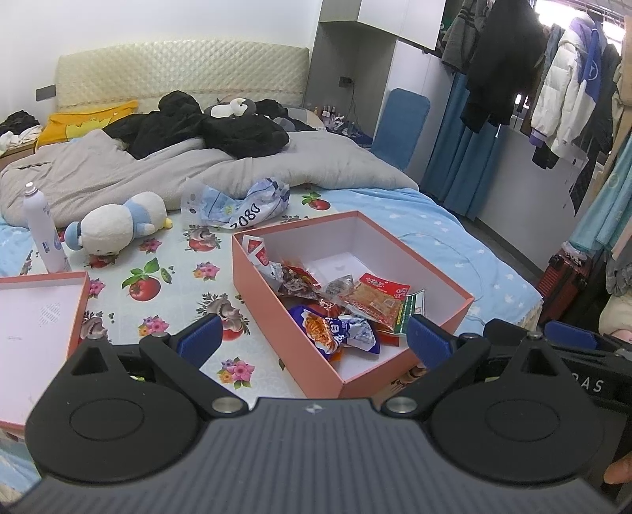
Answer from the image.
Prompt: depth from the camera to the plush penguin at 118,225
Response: 21.0 in

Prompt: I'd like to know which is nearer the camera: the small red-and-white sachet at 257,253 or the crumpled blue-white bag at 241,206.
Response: the small red-and-white sachet

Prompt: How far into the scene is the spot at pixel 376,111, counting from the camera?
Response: 78.9 in

